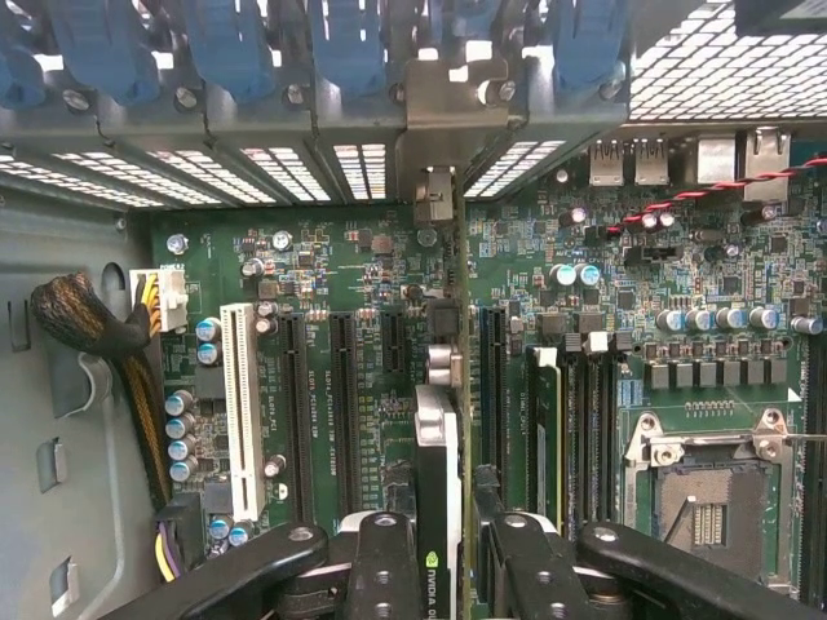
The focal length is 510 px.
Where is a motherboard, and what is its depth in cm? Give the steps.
Position in the image: (638, 349)
Endpoints: (161, 337), (810, 384)
Span in the image = √((810 - 161)² + (384 - 337)²) = 651 px
Actual span ≈ 27.7 cm
Depth = focal length × actual span / span in the image = 510 × 27.7 / 651 = 21.7 cm
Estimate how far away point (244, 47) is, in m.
0.083
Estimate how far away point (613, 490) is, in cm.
21.7
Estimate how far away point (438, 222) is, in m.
0.146
